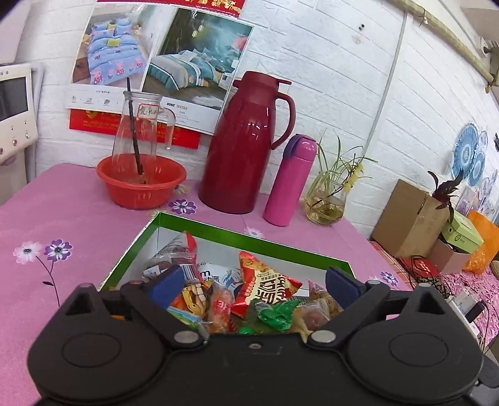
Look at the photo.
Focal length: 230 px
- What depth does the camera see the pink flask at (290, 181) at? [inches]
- Looking through the camera, the pink flask at (290, 181) is about 18 in away.
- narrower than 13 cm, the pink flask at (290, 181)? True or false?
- True.
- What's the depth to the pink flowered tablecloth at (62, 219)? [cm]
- The pink flowered tablecloth at (62, 219) lies at roughly 30 cm from the camera.
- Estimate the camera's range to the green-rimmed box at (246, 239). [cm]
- The green-rimmed box at (246, 239) lies at roughly 30 cm from the camera.
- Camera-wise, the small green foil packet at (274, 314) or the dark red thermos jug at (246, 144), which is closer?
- The nearer to the camera, of the small green foil packet at (274, 314) and the dark red thermos jug at (246, 144), is the small green foil packet.
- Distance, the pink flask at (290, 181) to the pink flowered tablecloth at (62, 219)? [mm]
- The pink flask at (290, 181) and the pink flowered tablecloth at (62, 219) are 444 mm apart.
